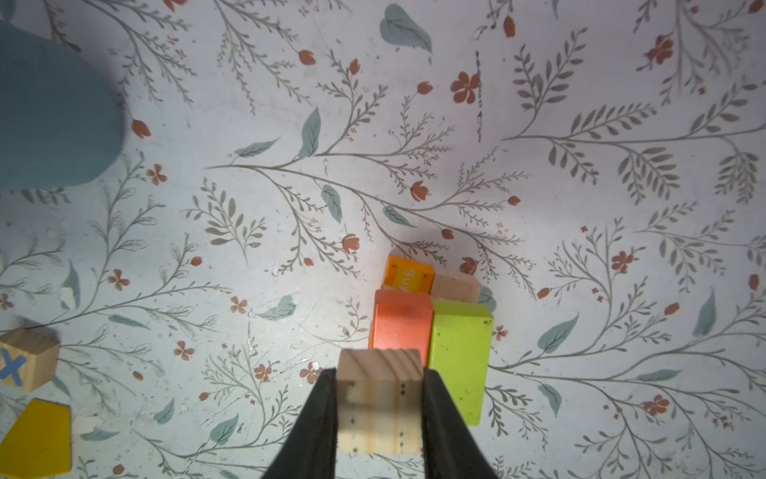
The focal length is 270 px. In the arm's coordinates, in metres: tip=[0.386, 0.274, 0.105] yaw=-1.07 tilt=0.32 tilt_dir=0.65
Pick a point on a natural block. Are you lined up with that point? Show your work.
Natural block: pixel (379, 376)
Where the gripper would land: (377, 387)
Error right in the image ≈ 0.002 m
Error up in the image ≈ 0.009 m
Image right, in the arm's axes = (cos(yaw), sin(yaw)) = (cos(-1.07), sin(-1.07)) = (0.480, -0.877)
Image up, in the arm's axes = (-sin(yaw), cos(yaw)) = (0.877, 0.480)
Move = error right × image right + error up × image up = 0.002 × (0.480, -0.877) + 0.009 × (0.877, 0.480) = (0.009, 0.003) m
Goal = tip + move = (0.386, 0.274) + (0.009, 0.003) = (0.395, 0.277) m
Distance to move = √(0.009² + 0.003²) = 0.009 m
Lined up (within 0.02 m)? 0.009 < 0.02, so yes
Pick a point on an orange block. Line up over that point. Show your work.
Orange block: pixel (402, 318)
Where the gripper would land: (377, 387)
Error right in the image ≈ 0.011 m
Error up in the image ≈ 0.005 m
Image right, in the arm's axes = (cos(yaw), sin(yaw)) = (cos(-1.07), sin(-1.07)) = (0.480, -0.877)
Image up, in the arm's axes = (-sin(yaw), cos(yaw)) = (0.877, 0.480)
Move = error right × image right + error up × image up = 0.011 × (0.480, -0.877) + 0.005 × (0.877, 0.480) = (0.010, -0.007) m
Goal = tip + move = (0.386, 0.274) + (0.010, -0.007) = (0.396, 0.267) m
Distance to move = √(0.010² + (-0.007)²) = 0.012 m
Already lined up (within 0.02 m)? 0.012 < 0.02, so yes
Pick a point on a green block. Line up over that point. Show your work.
Green block: pixel (464, 321)
Where the gripper would land: (377, 387)
Error right in the image ≈ 0.041 m
Error up in the image ≈ 0.004 m
Image right, in the arm's axes = (cos(yaw), sin(yaw)) = (cos(-1.07), sin(-1.07)) = (0.480, -0.877)
Image up, in the arm's axes = (-sin(yaw), cos(yaw)) = (0.877, 0.480)
Move = error right × image right + error up × image up = 0.041 × (0.480, -0.877) + 0.004 × (0.877, 0.480) = (0.023, -0.034) m
Goal = tip + move = (0.386, 0.274) + (0.023, -0.034) = (0.409, 0.240) m
Distance to move = √(0.023² + (-0.034)²) = 0.041 m
Already lined up (within 0.02 m)? 0.041 ≥ 0.02, so no
